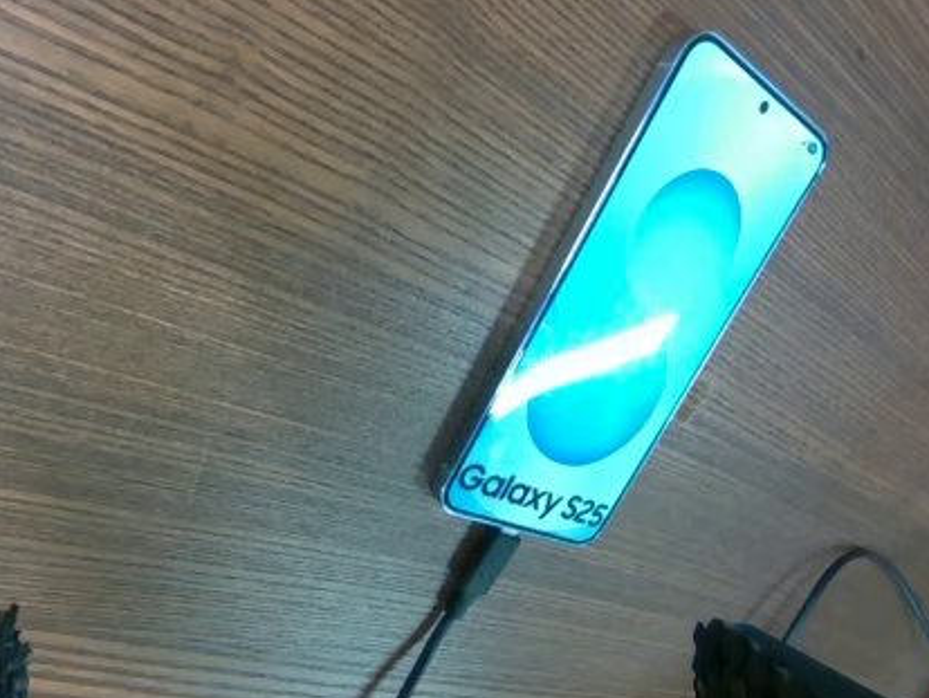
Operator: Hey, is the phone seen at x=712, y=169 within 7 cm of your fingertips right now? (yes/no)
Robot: No
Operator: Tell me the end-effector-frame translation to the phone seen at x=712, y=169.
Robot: Right: 9.4 cm, up: 4.1 cm, forward: 13.8 cm
